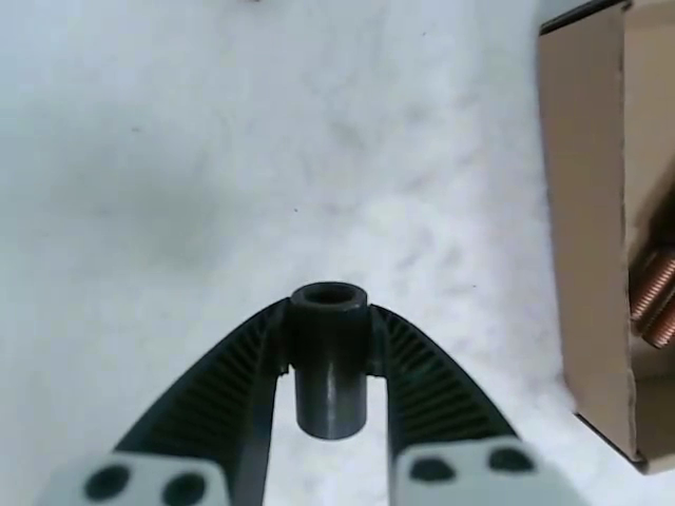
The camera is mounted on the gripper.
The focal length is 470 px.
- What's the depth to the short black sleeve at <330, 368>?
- 4.7 inches.
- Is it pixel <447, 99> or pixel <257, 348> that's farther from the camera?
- Pixel <447, 99>.
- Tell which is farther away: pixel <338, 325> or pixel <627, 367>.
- Pixel <627, 367>.
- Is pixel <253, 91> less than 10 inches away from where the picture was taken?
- Yes.
